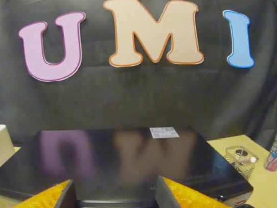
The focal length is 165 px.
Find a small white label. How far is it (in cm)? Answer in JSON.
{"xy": [164, 132], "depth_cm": 28.3}
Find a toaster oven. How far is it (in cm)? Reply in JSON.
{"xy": [115, 159], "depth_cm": 21.1}
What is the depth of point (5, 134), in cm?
45.9
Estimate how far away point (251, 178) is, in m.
0.33
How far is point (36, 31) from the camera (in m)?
0.49
